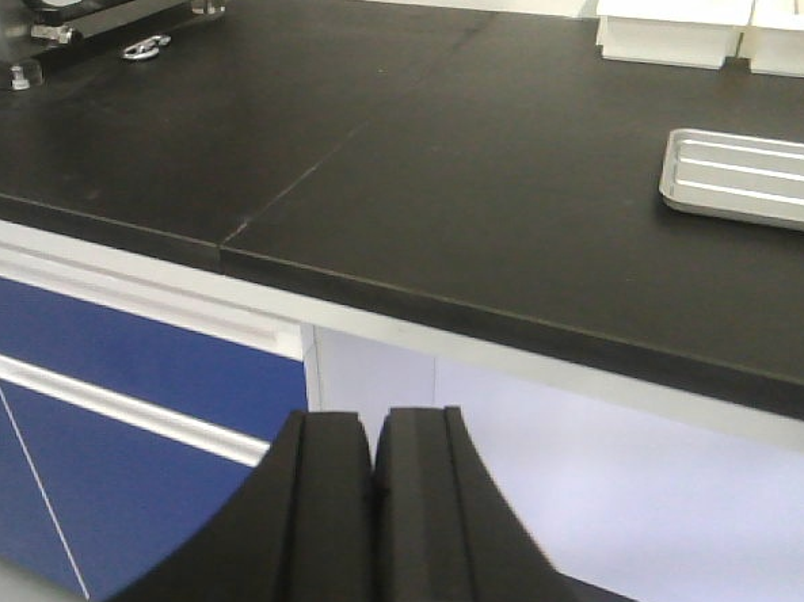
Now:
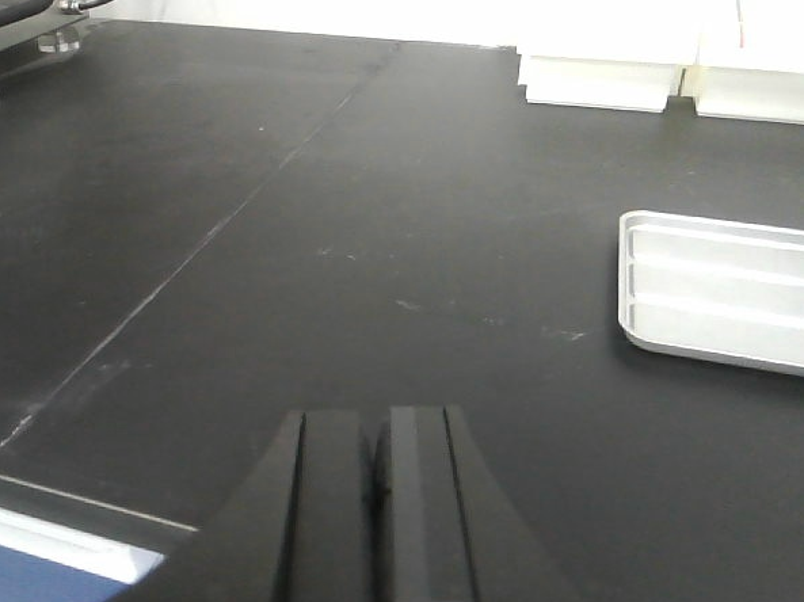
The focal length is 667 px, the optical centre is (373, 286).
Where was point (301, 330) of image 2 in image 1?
[423, 191]
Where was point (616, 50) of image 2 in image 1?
[681, 13]
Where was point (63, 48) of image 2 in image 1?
[211, 10]
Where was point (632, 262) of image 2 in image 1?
[677, 162]
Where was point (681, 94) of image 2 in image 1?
[738, 55]
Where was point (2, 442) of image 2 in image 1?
[231, 234]
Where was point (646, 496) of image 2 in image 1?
[666, 283]
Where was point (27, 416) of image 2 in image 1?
[244, 224]
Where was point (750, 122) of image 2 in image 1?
[795, 79]
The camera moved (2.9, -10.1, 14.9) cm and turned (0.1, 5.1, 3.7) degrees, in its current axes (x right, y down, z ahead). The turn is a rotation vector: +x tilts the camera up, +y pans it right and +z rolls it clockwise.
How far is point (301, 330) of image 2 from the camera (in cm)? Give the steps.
In image 1: (423, 191)
Lens distortion: small
Without the rotation = (423, 191) rotated by (-0.1, -5.1, -3.7) degrees = (357, 191)
Disparity in y = 191 - 330 = -139 px
Pixels from centre = 191 - 286 = -95 px
Depth = (focal length · move down - pixels from centre · move ahead) / disparity = (667 · (-10.1) - (-95) · 14.9) / (-139) = (-6736.7 - (-1415.5)) / (-139) = -5321.2 / (-139) = 38.3 cm
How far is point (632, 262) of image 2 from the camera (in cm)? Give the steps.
In image 1: (677, 162)
Lens distortion: small
Without the rotation = (677, 162) rotated by (-0.1, -5.1, -3.7) degrees = (600, 151)
Disparity in y = 151 - 262 = -111 px
Pixels from centre = 151 - 286 = -135 px
Depth = (focal length · move down - pixels from centre · move ahead) / disparity = (667 · (-10.1) - (-135) · 14.9) / (-111) = (-6736.7 - (-2011.5)) / (-111) = -4725.2 / (-111) = 42.6 cm
